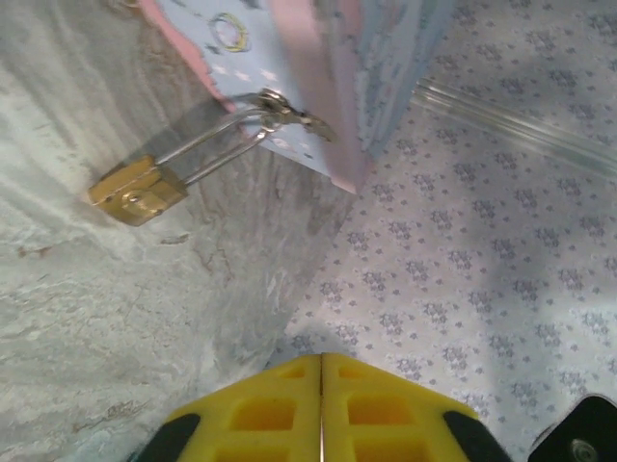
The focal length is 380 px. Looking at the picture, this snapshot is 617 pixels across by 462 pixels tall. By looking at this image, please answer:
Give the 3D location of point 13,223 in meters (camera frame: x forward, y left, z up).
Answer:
(0.118, 0.095, 0.002)

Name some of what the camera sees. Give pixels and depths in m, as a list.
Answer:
- brass-bodied padlock [138, 191]: 0.137 m

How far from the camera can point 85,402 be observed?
20.1 cm

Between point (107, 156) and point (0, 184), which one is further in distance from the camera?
point (107, 156)

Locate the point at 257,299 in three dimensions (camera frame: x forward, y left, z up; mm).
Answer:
(413, 60, -74)

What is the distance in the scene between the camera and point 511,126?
30.43 inches

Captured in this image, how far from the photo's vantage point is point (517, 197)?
757 mm

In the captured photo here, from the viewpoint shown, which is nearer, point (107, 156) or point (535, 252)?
point (107, 156)

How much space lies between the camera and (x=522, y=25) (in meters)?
0.593

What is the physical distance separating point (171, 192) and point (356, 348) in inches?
24.70

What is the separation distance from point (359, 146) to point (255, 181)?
119 mm

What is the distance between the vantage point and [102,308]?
0.583 feet

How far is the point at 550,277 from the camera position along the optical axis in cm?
71.2

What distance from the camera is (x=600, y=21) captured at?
20.95 inches

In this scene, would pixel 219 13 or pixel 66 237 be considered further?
pixel 66 237

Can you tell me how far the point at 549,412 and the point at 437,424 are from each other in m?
0.770

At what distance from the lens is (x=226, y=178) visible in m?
0.227

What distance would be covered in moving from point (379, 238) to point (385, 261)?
4.8 centimetres
